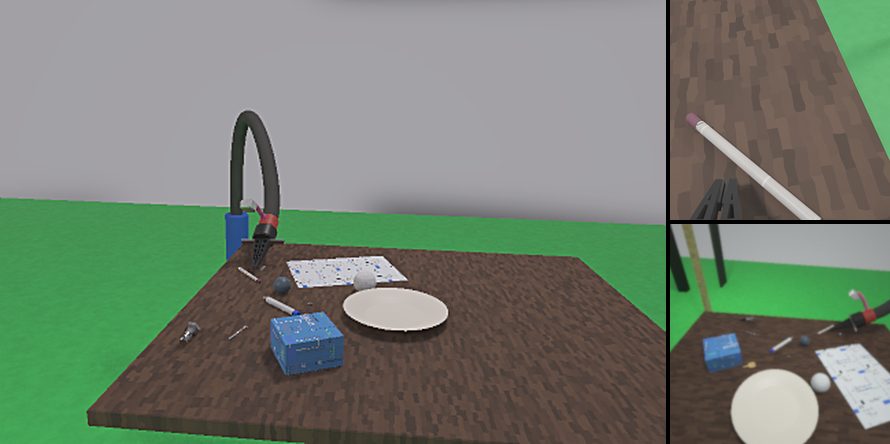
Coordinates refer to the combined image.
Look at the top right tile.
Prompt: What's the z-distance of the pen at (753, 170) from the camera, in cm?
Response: 16.4 cm

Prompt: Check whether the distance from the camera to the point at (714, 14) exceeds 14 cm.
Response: Yes

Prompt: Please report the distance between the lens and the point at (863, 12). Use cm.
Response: 165.0 cm

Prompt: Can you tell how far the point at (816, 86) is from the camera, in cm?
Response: 21.4 cm

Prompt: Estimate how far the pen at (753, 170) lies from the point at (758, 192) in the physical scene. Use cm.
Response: 1.5 cm

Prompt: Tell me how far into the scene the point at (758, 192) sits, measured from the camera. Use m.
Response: 0.163 m

